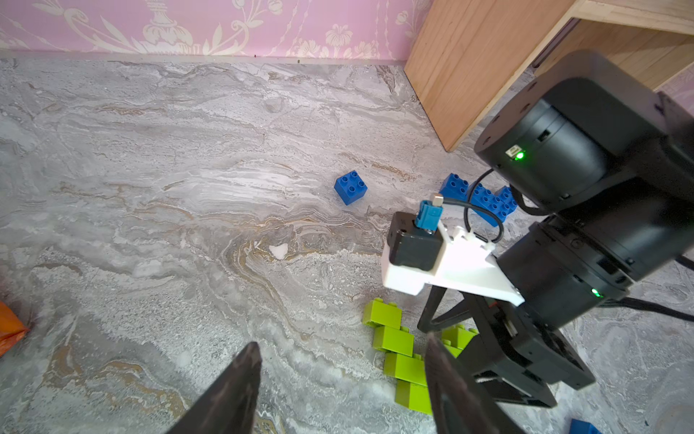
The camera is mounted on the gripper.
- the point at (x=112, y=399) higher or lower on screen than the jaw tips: lower
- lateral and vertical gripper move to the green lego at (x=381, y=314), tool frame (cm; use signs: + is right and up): (3.8, -11.1)
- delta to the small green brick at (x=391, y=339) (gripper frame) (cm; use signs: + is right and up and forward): (4.6, -12.5, 9.9)
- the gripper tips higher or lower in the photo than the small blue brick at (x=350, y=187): lower
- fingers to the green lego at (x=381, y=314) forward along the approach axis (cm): 11.6
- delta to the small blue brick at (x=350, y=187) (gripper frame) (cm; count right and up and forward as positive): (0.8, -2.9, 23.7)
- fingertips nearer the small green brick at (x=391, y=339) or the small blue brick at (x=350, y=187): small green brick
